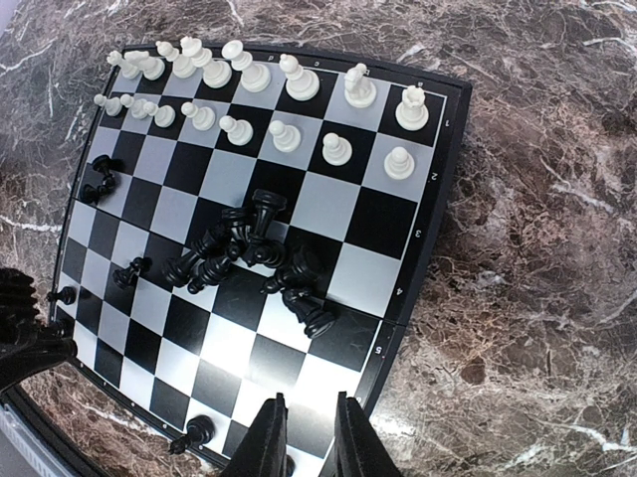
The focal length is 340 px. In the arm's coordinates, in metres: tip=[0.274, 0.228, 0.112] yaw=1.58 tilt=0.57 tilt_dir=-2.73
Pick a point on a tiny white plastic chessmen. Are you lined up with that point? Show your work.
Tiny white plastic chessmen: at (399, 161)
Spot straight below the gripper: (349, 346)
Offset right in the picture ≈ 0.029 m
Offset up in the picture ≈ 0.095 m
Picture right, in the arm's axes = (cos(yaw), sin(yaw)) = (cos(1.58), sin(1.58)) = (-0.009, 1.000)
Picture up, in the arm's axes = (-sin(yaw), cos(yaw)) = (-1.000, -0.009)
Move = offset right × picture right + offset up × picture up = 0.029 × (-0.009, 1.000) + 0.095 × (-1.000, -0.009) = (-0.095, 0.028) m
Goal = tip + move = (0.274, 0.228) + (-0.095, 0.028) = (0.179, 0.256) m
Length of the move = √((-0.095)² + 0.028²) = 0.099 m
Lined up (within 0.02 m)? 0.099 ≥ 0.02, so no
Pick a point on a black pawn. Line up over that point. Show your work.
Black pawn: at (200, 427)
Spot straight below the gripper: (349, 346)
Offset right in the picture ≈ -0.095 m
Offset up in the picture ≈ -0.063 m
Picture right, in the arm's axes = (cos(yaw), sin(yaw)) = (cos(1.58), sin(1.58)) = (-0.009, 1.000)
Picture up, in the arm's axes = (-sin(yaw), cos(yaw)) = (-1.000, -0.009)
Move = offset right × picture right + offset up × picture up = -0.095 × (-0.009, 1.000) + (-0.063) × (-1.000, -0.009) = (0.064, -0.094) m
Goal = tip + move = (0.274, 0.228) + (0.064, -0.094) = (0.338, 0.134) m
Length of the move = √(0.064² + (-0.094)²) = 0.114 m
Lined up already (within 0.02 m)? 0.114 ≥ 0.02, so no
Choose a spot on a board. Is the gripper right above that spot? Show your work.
Board: at (177, 355)
Spot straight below the gripper: (349, 346)
Offset right in the picture ≈ -0.111 m
Offset up in the picture ≈ -0.016 m
Picture right, in the arm's axes = (cos(yaw), sin(yaw)) = (cos(1.58), sin(1.58)) = (-0.009, 1.000)
Picture up, in the arm's axes = (-sin(yaw), cos(yaw)) = (-1.000, -0.009)
Move = offset right × picture right + offset up × picture up = -0.111 × (-0.009, 1.000) + (-0.016) × (-1.000, -0.009) = (0.017, -0.111) m
Goal = tip + move = (0.274, 0.228) + (0.017, -0.111) = (0.291, 0.117) m
Length of the move = √(0.017² + (-0.111)²) = 0.112 m
Lined up (within 0.02 m)? 0.112 ≥ 0.02, so no
